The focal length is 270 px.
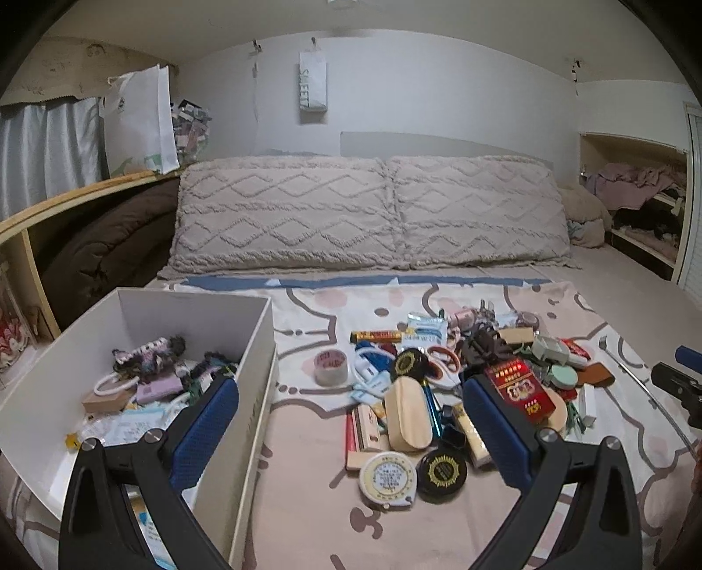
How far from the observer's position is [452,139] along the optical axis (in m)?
1.02

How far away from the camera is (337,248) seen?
2.229 ft

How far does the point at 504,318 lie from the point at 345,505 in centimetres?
38.0

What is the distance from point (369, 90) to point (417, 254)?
83.5 centimetres

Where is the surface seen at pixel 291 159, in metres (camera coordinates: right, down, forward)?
(-0.173, -0.431, 0.726)

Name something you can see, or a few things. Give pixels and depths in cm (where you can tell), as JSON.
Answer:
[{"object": "cream tape-measure case", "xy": [387, 475], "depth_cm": 20.1}, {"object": "lilac case", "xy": [160, 387], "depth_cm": 25.7}, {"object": "small brown carton", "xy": [105, 400]}, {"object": "gold crest", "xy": [442, 468], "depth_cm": 20.1}]

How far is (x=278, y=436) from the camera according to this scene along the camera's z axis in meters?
0.27

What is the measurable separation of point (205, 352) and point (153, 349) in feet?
0.26

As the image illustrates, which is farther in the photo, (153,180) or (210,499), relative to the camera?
(153,180)

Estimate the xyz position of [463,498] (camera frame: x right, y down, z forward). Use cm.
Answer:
(10.8, 18.4, 18.6)

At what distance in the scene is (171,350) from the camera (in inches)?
11.59

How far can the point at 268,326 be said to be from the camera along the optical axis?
0.981 ft

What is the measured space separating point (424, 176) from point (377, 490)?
814mm

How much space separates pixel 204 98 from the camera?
896 millimetres

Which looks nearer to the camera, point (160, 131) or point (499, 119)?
point (160, 131)

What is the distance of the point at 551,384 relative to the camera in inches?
11.44

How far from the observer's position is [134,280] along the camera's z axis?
1.698ft

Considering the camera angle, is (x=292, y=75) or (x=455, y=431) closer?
(x=455, y=431)
